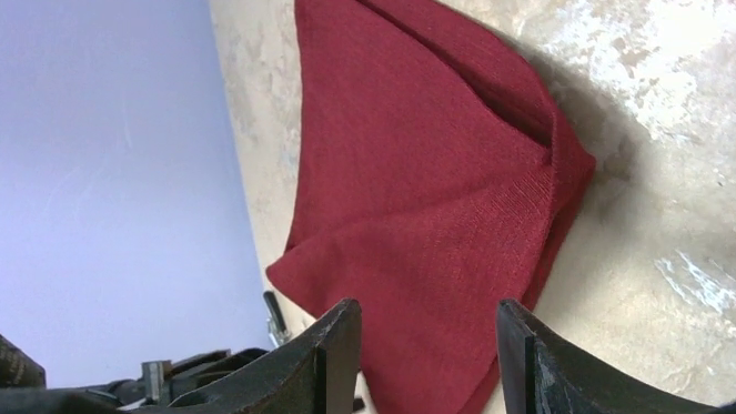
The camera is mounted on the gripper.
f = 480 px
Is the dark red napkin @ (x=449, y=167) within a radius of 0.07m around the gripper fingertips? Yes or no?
No.
